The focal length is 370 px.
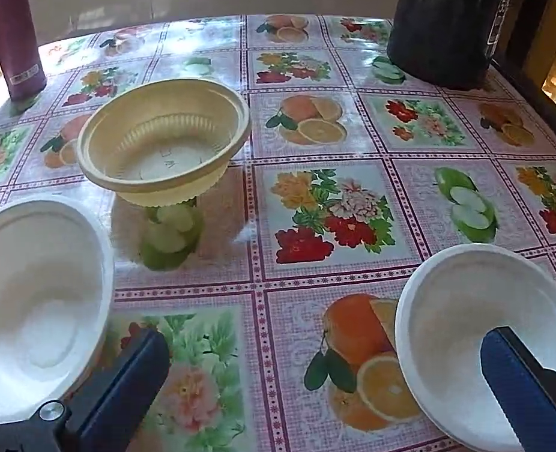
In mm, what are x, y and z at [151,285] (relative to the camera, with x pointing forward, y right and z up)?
(241, -87, -40)

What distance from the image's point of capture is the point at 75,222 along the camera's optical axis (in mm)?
212

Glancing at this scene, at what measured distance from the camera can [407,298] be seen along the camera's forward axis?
0.186 meters

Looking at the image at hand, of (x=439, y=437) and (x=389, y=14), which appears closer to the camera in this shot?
(x=439, y=437)

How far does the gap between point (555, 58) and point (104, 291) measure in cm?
148.9

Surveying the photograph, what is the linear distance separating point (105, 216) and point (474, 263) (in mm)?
274

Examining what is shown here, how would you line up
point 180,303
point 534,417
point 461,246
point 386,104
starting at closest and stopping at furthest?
point 534,417 → point 461,246 → point 180,303 → point 386,104

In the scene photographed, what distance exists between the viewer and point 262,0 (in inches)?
41.63

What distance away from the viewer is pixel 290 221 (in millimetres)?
278

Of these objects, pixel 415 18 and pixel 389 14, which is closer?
pixel 415 18

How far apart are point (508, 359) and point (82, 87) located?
0.515m

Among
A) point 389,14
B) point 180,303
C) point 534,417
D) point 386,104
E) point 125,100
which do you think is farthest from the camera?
point 389,14

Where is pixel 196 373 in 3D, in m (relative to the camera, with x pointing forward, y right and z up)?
(0.204, -0.050, -0.087)

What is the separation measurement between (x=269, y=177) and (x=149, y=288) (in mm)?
133

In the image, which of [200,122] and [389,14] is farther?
[389,14]

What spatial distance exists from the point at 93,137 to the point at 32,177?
3.82 inches

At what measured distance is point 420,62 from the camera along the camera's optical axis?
42.5 centimetres

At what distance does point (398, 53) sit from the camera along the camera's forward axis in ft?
1.467

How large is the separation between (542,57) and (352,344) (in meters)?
1.399

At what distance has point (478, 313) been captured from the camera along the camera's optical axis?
21.9cm

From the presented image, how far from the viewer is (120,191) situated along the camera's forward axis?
0.236m

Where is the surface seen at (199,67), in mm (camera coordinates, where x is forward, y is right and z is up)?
(433, -103, 199)

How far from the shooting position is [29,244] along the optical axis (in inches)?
8.72
